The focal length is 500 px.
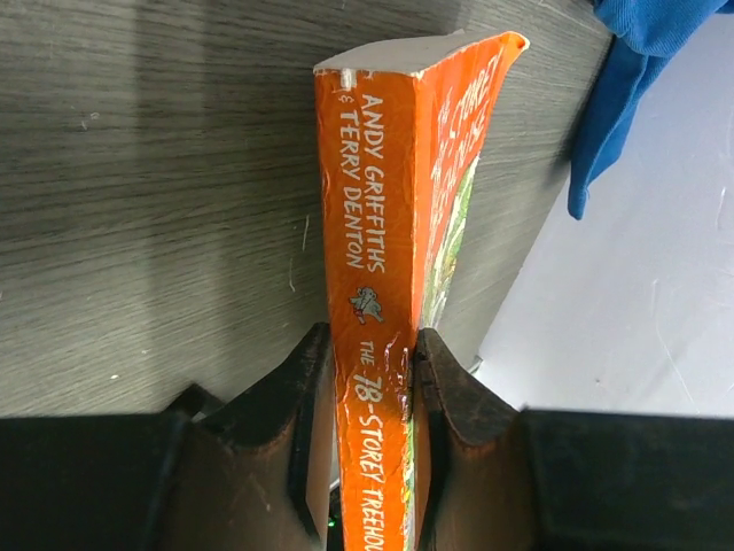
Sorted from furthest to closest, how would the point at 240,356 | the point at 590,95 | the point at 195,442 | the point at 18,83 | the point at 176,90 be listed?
the point at 590,95, the point at 240,356, the point at 176,90, the point at 18,83, the point at 195,442

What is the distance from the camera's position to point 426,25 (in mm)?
188

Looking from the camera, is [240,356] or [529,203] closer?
[240,356]

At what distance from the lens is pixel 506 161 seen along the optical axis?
0.331 meters

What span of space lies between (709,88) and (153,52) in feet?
1.601

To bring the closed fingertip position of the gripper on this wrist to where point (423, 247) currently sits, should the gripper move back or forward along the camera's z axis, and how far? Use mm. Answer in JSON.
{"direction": "back", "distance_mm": 34}

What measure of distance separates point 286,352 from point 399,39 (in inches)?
5.79

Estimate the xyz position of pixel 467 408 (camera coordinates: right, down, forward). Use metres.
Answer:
(0.017, 0.022, 0.083)

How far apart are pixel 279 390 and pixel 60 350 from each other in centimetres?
8.4

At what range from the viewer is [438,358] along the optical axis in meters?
0.112

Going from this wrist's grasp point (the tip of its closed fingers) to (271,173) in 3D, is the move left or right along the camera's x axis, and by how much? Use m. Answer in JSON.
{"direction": "left", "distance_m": 0.033}

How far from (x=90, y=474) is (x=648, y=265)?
556 millimetres

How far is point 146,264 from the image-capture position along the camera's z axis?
0.147 metres

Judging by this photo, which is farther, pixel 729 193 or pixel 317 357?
pixel 729 193

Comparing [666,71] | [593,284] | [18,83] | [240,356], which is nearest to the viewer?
[18,83]

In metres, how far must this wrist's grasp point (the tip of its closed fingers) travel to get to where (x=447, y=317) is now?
0.280

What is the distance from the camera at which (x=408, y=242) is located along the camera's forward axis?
109 mm

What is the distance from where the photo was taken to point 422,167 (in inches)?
4.10

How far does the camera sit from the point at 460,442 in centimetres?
6.0

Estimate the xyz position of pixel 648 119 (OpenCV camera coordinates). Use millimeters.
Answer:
(269, -148, 464)

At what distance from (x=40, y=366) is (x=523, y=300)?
0.528m

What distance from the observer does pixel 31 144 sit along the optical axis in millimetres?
106

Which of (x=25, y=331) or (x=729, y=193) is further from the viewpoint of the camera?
(x=729, y=193)

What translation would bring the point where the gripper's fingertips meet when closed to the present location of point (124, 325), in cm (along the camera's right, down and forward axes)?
(-7.5, -0.4, 0.3)

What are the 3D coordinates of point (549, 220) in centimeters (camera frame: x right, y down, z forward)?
(19.7, -5.8, 52.7)

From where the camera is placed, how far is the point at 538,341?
59.2cm

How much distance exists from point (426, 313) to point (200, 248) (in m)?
0.075
